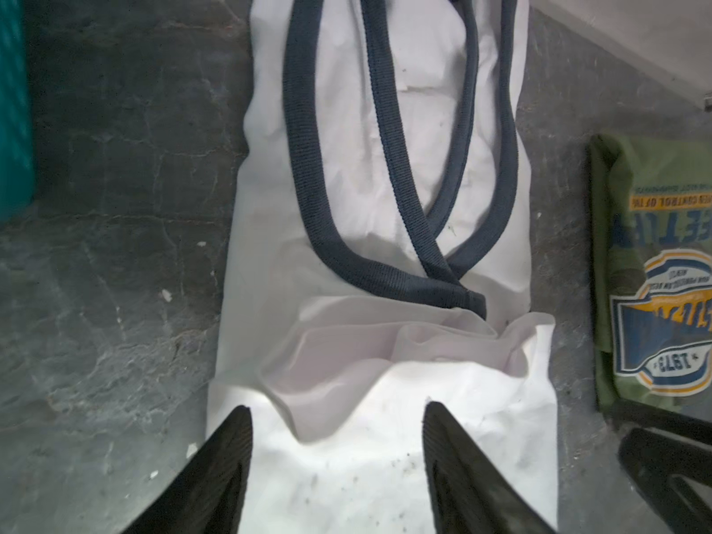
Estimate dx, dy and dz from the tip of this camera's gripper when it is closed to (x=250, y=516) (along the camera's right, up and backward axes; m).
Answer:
(-0.041, -0.056, -0.039)

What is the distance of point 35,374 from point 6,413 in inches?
0.61

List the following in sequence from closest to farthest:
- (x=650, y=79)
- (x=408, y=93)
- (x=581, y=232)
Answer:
(x=408, y=93)
(x=581, y=232)
(x=650, y=79)

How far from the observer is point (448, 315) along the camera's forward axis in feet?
0.56

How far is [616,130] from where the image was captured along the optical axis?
0.31 metres

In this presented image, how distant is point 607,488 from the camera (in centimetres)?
29.1

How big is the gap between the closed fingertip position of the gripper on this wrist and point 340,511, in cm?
8.8

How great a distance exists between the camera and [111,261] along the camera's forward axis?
12.4 centimetres

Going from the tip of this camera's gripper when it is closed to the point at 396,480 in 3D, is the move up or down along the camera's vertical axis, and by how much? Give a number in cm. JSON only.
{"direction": "down", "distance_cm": 6.0}

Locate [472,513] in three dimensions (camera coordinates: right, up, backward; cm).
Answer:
(2.3, -4.7, -6.3)

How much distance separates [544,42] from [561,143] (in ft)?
0.26

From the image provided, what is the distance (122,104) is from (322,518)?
20.5cm

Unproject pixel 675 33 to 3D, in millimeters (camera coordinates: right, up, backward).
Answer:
(333, 228, -324)

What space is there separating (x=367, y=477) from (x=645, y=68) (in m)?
0.46

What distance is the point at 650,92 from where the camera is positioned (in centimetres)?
33.7

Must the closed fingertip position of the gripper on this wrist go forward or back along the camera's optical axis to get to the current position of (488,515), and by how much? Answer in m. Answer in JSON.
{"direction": "back", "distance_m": 0.037}

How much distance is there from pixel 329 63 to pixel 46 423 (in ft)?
0.67

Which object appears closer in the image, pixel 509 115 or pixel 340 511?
pixel 340 511

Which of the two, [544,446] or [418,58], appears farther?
[544,446]

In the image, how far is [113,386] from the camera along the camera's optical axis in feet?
0.41

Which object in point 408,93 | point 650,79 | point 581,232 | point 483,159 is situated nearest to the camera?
point 408,93

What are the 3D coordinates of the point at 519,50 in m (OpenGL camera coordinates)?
(0.127, 0.159, -0.237)

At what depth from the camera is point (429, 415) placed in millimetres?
94

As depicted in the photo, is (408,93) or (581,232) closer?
(408,93)

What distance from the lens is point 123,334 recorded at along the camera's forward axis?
12.6cm

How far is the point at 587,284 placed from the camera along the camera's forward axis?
28.1 cm

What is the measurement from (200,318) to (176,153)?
0.244 feet
